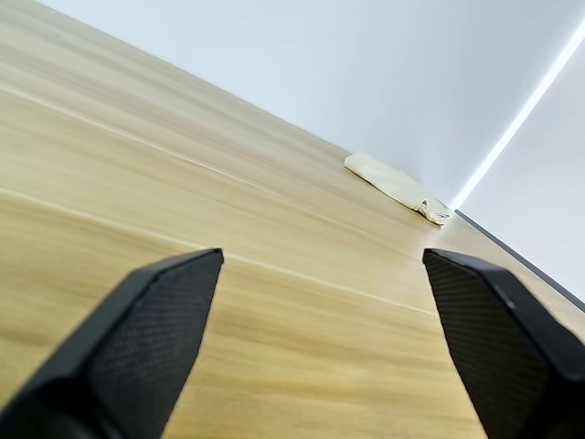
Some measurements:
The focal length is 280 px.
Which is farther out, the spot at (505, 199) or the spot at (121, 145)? the spot at (505, 199)
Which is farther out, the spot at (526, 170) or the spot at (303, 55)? the spot at (526, 170)
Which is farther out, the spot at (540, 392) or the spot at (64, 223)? the spot at (64, 223)
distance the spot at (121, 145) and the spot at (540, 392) 11.2 inches
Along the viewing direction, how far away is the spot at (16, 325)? 3.9 inches
